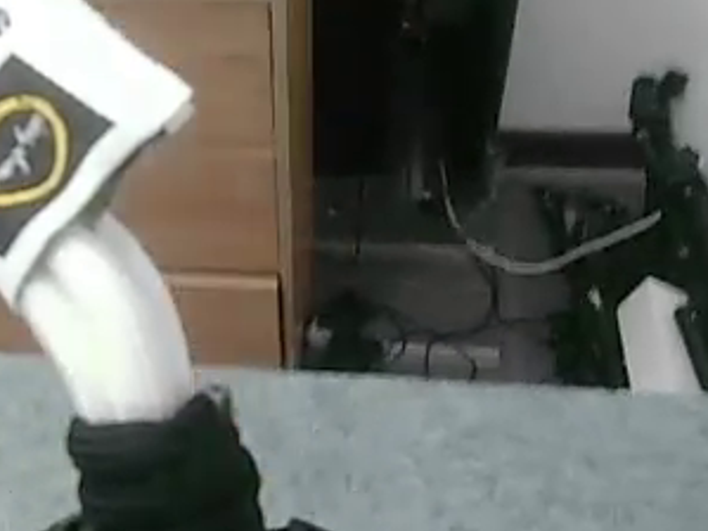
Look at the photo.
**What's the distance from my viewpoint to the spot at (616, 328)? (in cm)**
Looks like 130.5 cm.

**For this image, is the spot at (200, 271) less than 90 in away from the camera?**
Yes.

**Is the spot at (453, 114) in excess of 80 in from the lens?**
No.

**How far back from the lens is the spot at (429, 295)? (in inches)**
Around 58.2 in.

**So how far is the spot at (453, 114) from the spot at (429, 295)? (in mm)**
Looks like 253 mm.

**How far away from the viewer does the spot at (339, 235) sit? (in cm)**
It's roughly 157.3 cm from the lens.

